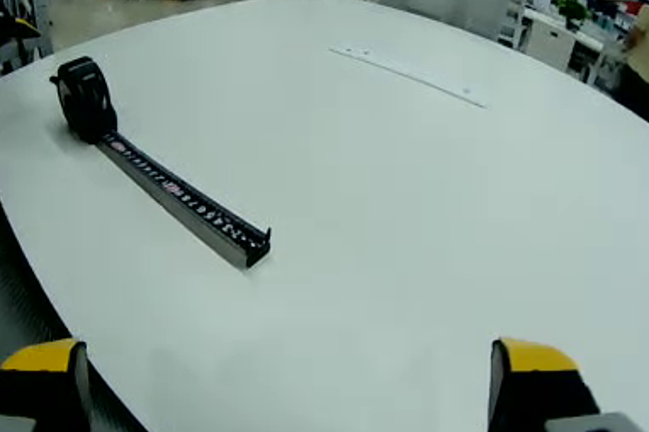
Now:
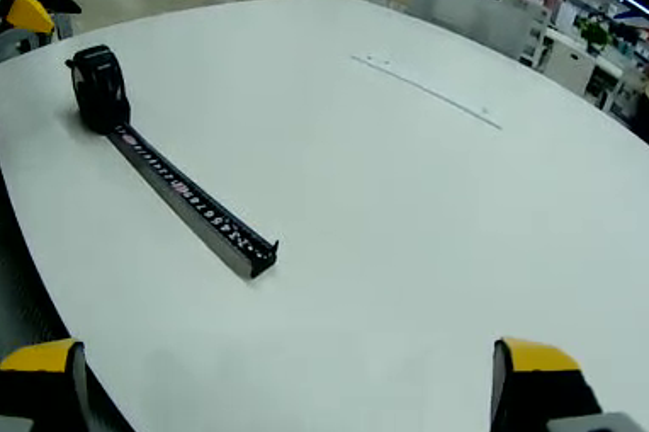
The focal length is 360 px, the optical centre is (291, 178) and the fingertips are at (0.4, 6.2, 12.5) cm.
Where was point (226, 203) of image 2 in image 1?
[217, 198]
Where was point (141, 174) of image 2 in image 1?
[132, 178]
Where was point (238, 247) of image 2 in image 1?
[232, 238]
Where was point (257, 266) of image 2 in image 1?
[252, 255]
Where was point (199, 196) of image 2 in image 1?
[190, 194]
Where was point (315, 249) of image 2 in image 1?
[309, 238]
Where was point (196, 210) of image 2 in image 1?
[188, 207]
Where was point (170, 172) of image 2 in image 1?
[161, 174]
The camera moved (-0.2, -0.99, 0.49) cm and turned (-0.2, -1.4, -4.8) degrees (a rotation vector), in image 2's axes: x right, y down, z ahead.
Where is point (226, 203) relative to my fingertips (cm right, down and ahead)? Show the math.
Match in image 1: (217, 198)
Lens distortion: small
Without the rotation = (217, 198) rotated by (0.2, 1.4, 4.8) degrees = (225, 191)
Shift in y = 191 − 203 = -12 px
Pixels from centre = 191 − 178 = 13 px
Depth = (focal length × move down − pixels from centre × move ahead) ÷ shift = (360 × (-0.99) − 13 × 0.49) ÷ (-12) = (-356.4 − 6.37) ÷ (-12) = -362.77 ÷ (-12) = 30.2 cm
Right of the camera = (x − centre x) × depth ÷ focal length = (226 − 291) × 30.2 ÷ 360 = -5.5 cm
Down from the camera = (y − centre y) × depth ÷ focal length = (203 − 178) × 30.2 ÷ 360 = 2.1 cm
From the fingertips = (right, down, depth) − fingertips = (-5.5, 2.1, 30.2) − (0.4, 6.2, 12.5) = (-5.9, -4.1, 17.7) cm
Would the fingertips close on that exact spot? no
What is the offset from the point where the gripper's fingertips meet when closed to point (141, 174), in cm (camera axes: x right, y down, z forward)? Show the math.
Match in image 1: (132, 178)
Lens distortion: too large to triangulate
Depth ≈ 31.2 cm
Right of the camera ≈ -13.9 cm
Down from the camera ≈ -0.3 cm
From the fingertips = (right, down, depth) − fingertips = (-13.9, -0.3, 31.2) − (0.4, 6.2, 12.5) = (-14.3, -6.5, 18.7) cm
Would the fingertips close on that exact spot? no
